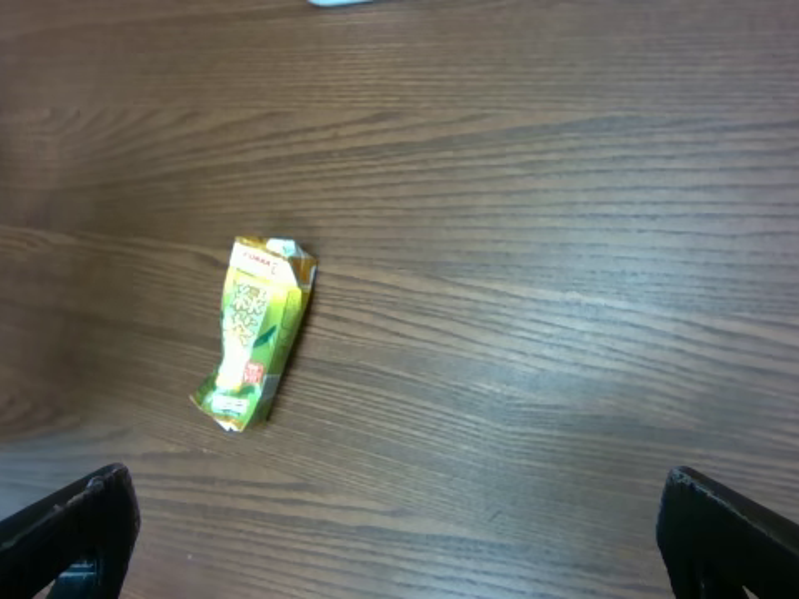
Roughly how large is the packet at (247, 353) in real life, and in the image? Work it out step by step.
True size: about 14.0 cm
Edge pixels: (226, 429), (280, 239)
Apparent size = sqrt((280 - 226)^2 + (429 - 239)^2) = 198 px
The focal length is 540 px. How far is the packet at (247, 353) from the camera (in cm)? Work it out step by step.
Distance from the camera = focal length * true size / apparent size = 540 * 14.0 / 198 = 38.2 cm
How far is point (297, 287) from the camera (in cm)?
38.8
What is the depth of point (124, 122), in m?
0.50
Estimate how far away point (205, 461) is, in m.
0.43
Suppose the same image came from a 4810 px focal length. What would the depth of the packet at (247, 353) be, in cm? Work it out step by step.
Distance from the camera = focal length * true size / apparent size = 4810 * 14.0 / 198 = 340.1 cm
